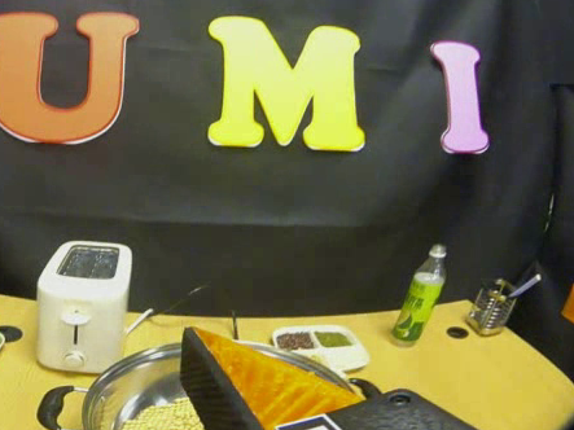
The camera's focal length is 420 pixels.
Along the optical axis, what's the offset from the steel pot near column 152, row 407 to the white toaster near column 83, row 303?

~7.0 cm.

depth of the surface at column 123, row 202

~73.2 cm.

what's the real distance the steel pot near column 152, row 407 to the white toaster near column 83, row 303

~17.5 cm.

farther from camera: the surface at column 127, row 334 or the surface at column 152, row 237?

The surface at column 152, row 237.

